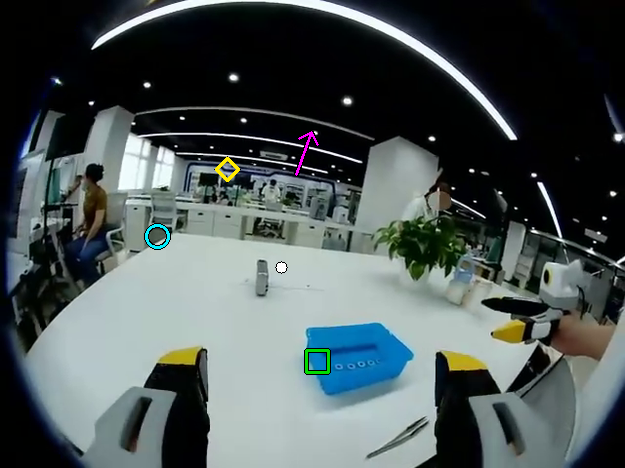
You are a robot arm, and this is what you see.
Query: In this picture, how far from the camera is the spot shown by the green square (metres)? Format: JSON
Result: {"value_m": 0.28}
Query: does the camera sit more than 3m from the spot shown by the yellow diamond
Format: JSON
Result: {"value": true}
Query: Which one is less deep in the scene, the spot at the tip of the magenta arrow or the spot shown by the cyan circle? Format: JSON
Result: {"value": "spot shown by the cyan circle"}
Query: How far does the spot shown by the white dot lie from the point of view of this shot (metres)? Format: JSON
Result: {"value_m": 0.79}
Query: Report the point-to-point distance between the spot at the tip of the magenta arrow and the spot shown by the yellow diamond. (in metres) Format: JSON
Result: {"value_m": 2.77}
